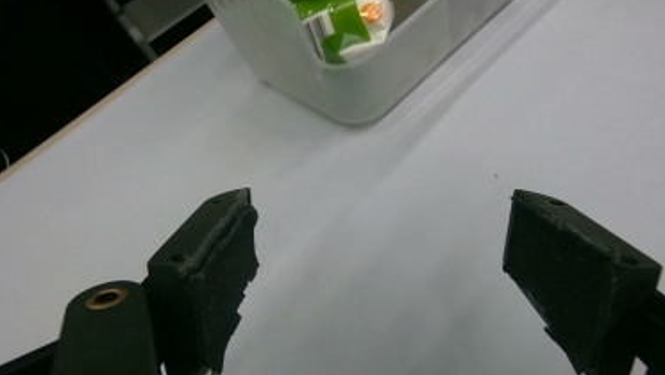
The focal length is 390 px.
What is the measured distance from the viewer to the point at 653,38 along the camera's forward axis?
213 mm

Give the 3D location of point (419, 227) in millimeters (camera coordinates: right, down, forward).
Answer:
(42, 20, 187)

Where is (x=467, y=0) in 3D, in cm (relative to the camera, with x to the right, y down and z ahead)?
(8.2, -11.4, 23.2)

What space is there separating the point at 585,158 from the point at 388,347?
129 millimetres

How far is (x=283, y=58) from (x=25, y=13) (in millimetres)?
1234

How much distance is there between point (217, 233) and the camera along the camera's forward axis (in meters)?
0.080

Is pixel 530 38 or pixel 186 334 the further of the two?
pixel 530 38

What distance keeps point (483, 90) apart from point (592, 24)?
0.276 feet

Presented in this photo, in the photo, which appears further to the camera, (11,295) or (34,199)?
(34,199)

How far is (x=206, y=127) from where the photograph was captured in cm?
29.0

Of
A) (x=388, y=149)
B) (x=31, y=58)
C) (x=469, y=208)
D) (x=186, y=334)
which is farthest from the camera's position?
(x=31, y=58)

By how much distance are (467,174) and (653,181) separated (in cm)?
7.9

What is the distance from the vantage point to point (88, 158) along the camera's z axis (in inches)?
12.36

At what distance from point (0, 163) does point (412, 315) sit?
5.401 ft

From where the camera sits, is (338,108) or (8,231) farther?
(8,231)

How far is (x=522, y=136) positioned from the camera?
0.200 m

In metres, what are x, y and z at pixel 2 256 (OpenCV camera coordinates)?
(-0.226, 0.047, 0.272)

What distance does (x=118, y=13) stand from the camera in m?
1.382

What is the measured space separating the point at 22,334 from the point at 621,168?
326 millimetres

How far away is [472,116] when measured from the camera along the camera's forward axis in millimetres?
219

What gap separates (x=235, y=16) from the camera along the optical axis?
23.1cm

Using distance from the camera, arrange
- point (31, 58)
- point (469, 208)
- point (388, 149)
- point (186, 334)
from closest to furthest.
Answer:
point (186, 334)
point (469, 208)
point (388, 149)
point (31, 58)

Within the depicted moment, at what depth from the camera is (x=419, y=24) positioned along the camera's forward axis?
0.684ft
